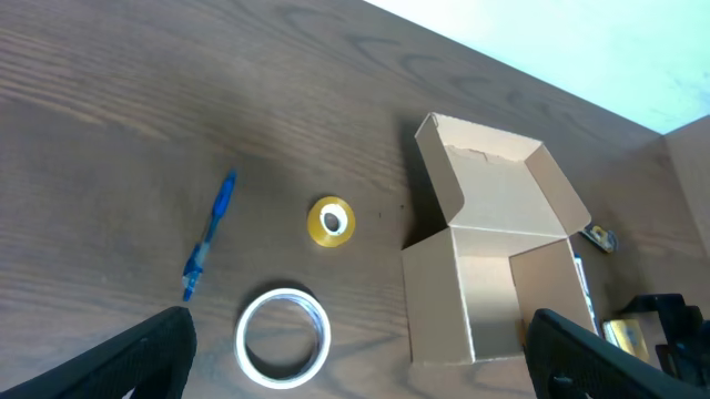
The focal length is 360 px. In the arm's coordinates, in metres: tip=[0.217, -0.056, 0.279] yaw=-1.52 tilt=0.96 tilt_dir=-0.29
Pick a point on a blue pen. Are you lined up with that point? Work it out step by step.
Blue pen: pixel (193, 267)
Where the gripper would land if it went straight down: (220, 351)
Offset right in the image: about -0.036 m
Offset up in the image: about 0.073 m
Image right, in the arm's axes = (cos(yaw), sin(yaw)) = (cos(-1.52), sin(-1.52)) = (0.051, -0.999)
Image up, in the arm's axes = (-sin(yaw), cos(yaw)) = (0.999, 0.051)
Move = offset right * image right + offset up * image up = -0.036 * (0.051, -0.999) + 0.073 * (0.999, 0.051) = (0.071, 0.040) m
New position = tip + move = (0.217, -0.056) + (0.071, 0.040) = (0.288, -0.016) m
Distance to move = sqrt(0.071^2 + 0.040^2) = 0.081 m
Lined up (within 0.02 m)? 0.081 >= 0.02, so no
